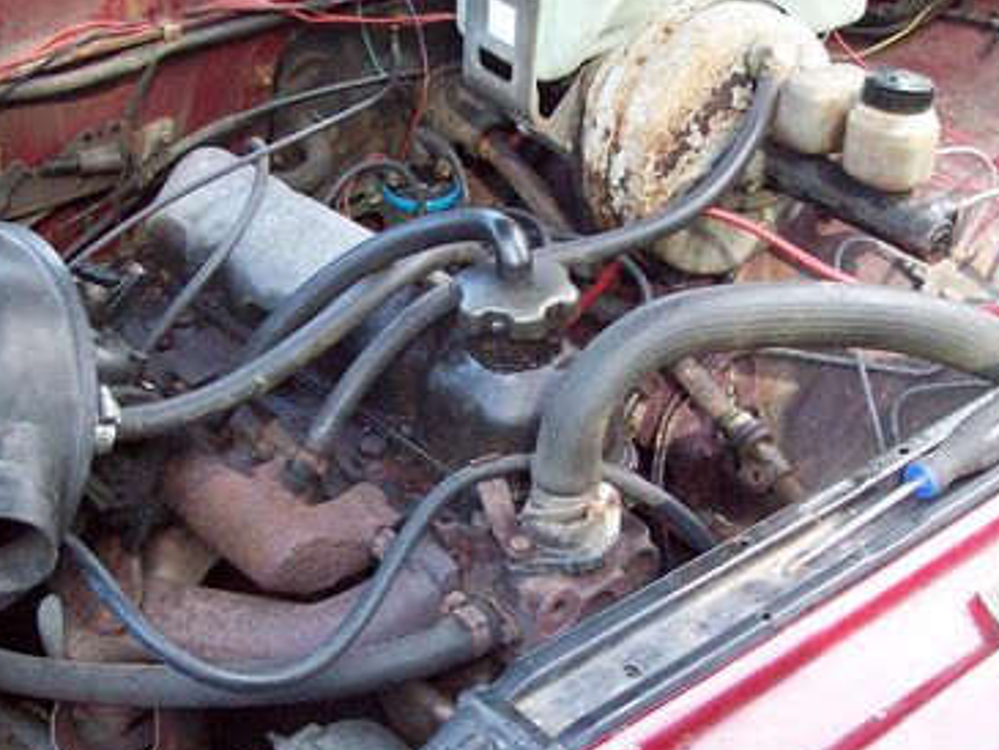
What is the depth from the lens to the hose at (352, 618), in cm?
98.5
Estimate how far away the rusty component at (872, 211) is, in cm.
123.5
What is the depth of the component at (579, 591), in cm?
100.0
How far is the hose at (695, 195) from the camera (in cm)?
121.6
